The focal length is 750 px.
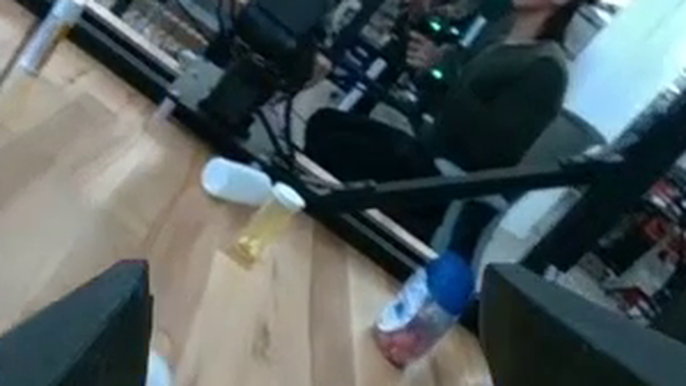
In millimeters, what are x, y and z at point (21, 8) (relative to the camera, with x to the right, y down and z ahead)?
(-317, -182, 696)

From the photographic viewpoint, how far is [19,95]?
54.7cm

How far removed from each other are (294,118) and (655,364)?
0.76 meters

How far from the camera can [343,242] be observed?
0.79 m

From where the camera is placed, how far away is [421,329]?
61.6 cm

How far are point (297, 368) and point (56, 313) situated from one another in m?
0.44

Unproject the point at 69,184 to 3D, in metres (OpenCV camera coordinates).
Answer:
(-0.189, -0.005, 0.495)

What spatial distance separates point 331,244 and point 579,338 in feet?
2.21

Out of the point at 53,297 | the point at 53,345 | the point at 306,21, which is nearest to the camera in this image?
the point at 53,345

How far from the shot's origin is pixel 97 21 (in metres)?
0.76

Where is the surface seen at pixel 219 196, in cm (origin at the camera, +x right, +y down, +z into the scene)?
(-11.2, 0.3, 65.5)

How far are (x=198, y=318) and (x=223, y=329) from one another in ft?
0.07

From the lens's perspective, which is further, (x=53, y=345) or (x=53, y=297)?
(x=53, y=297)

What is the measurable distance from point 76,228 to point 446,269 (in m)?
0.31

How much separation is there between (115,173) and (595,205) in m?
0.49

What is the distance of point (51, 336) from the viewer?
76mm

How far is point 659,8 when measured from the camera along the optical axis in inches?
147.05

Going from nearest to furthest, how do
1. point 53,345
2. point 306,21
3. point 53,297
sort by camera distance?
point 53,345, point 53,297, point 306,21

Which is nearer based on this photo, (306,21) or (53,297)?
(53,297)

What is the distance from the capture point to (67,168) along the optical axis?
0.51 m

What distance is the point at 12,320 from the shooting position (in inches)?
13.89

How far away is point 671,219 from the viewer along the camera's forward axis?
4.24 meters
